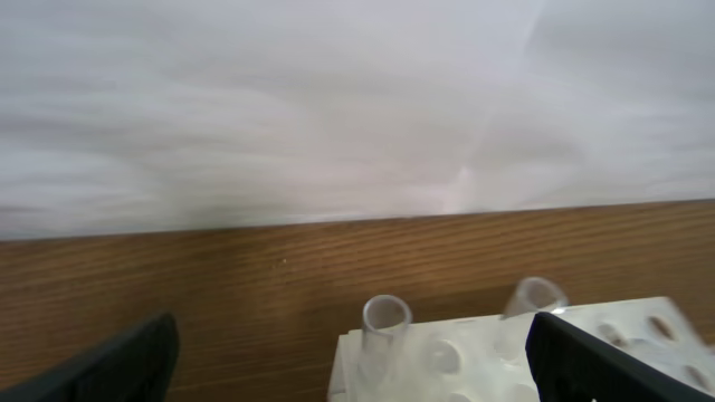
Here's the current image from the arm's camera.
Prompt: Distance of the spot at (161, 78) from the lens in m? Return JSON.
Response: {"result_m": 0.22}

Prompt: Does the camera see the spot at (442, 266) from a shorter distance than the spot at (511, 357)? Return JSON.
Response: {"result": false}

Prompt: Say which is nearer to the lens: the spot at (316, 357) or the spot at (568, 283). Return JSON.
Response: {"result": "spot at (316, 357)"}

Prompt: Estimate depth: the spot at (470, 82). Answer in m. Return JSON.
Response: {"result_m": 0.25}

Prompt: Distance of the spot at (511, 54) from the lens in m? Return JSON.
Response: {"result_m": 0.24}

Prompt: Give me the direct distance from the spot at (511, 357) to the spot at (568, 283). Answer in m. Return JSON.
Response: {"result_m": 0.18}

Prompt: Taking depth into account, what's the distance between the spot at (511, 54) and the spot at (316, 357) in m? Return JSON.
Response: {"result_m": 0.24}

